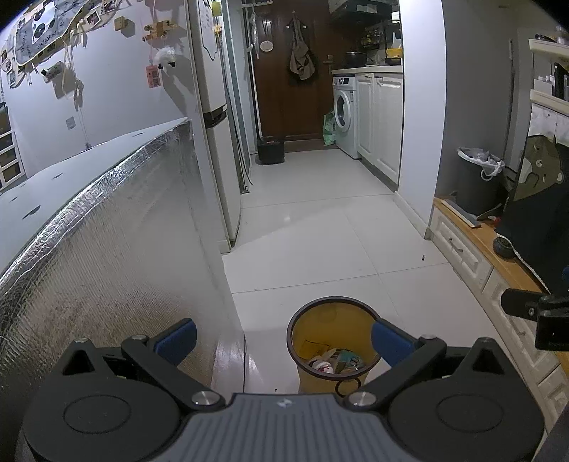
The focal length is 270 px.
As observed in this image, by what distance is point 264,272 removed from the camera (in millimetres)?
1226

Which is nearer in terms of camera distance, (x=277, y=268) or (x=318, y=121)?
(x=277, y=268)

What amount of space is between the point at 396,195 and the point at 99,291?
1750 millimetres

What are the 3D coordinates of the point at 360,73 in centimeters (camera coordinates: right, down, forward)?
(62.7, -152.0, 171.6)

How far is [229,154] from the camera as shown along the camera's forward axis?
4.710ft

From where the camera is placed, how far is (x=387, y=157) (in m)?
1.696

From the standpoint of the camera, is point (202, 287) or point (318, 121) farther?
point (318, 121)

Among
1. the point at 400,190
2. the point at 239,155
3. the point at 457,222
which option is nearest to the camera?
the point at 457,222

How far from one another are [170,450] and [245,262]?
1.269 metres

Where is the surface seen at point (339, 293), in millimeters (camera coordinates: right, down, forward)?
(229, 142, 1082)

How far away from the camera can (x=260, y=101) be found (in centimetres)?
263.1

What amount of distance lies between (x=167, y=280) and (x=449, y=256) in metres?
1.260

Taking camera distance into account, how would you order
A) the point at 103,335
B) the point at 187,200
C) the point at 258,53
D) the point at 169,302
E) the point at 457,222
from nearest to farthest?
the point at 103,335
the point at 169,302
the point at 187,200
the point at 457,222
the point at 258,53

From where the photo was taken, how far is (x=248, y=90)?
2.437 meters

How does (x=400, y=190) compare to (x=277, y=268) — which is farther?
(x=400, y=190)

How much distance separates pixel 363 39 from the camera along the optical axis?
7.023ft

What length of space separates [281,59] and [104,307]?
10.355ft

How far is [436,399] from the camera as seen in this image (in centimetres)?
5.3

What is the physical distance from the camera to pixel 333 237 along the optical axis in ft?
4.588

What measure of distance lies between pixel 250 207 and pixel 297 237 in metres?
0.507

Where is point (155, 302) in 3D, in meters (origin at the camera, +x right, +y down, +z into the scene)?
(-0.152, 0.051, 0.285)

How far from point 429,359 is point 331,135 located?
122.44 inches

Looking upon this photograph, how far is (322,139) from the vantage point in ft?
9.779
